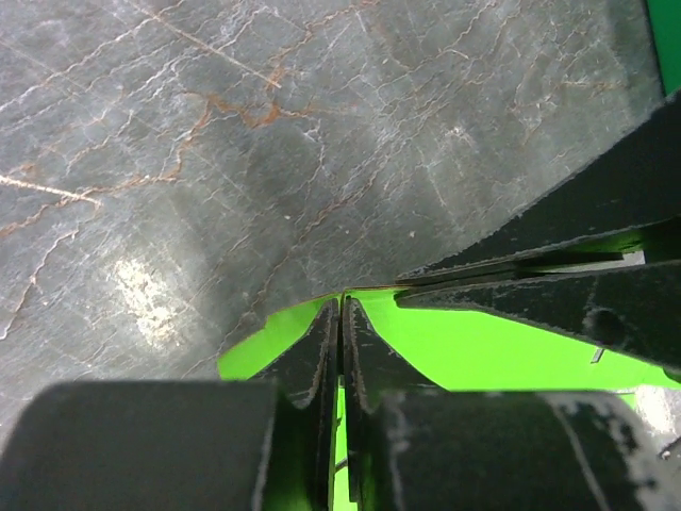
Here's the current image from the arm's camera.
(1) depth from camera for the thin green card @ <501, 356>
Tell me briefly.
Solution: It's about 21.2 centimetres away.
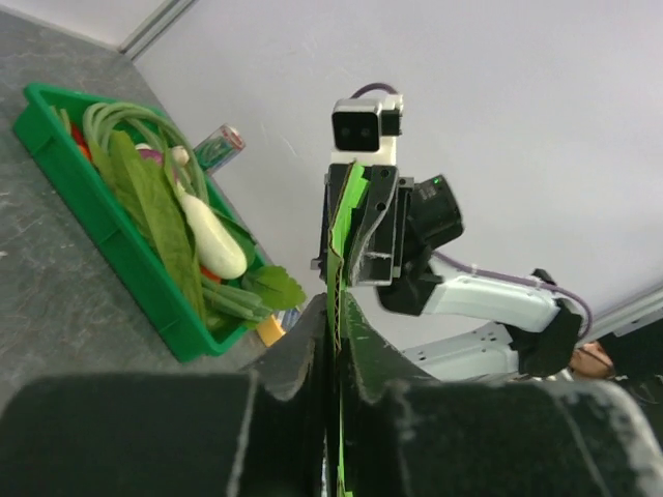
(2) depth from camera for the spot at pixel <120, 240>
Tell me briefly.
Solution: It's about 46.0 centimetres away.
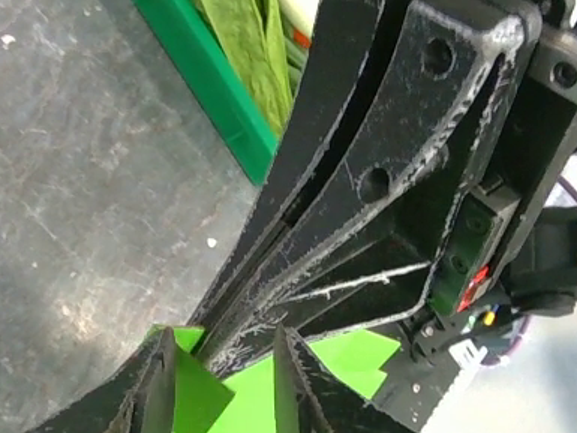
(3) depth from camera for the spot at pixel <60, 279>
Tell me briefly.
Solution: It's about 38.3 centimetres away.
